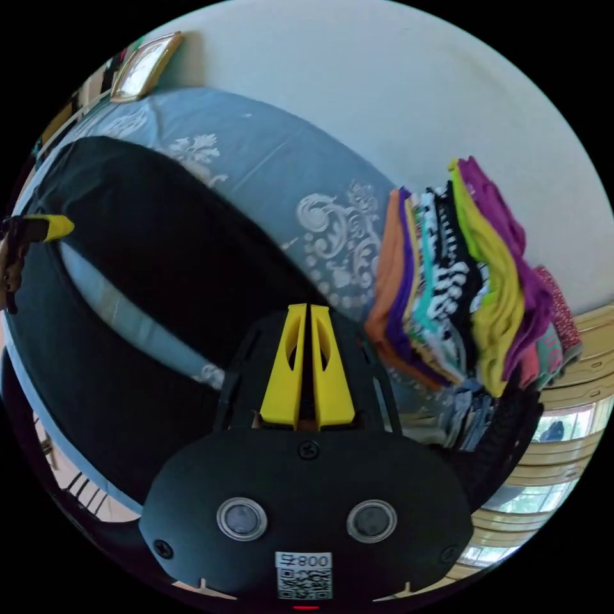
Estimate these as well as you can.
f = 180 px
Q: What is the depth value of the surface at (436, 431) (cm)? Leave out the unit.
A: 31.8
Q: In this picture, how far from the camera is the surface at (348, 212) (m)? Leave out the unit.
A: 0.367
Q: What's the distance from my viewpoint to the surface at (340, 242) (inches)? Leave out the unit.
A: 13.5
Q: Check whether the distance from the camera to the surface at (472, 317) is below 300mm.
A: yes
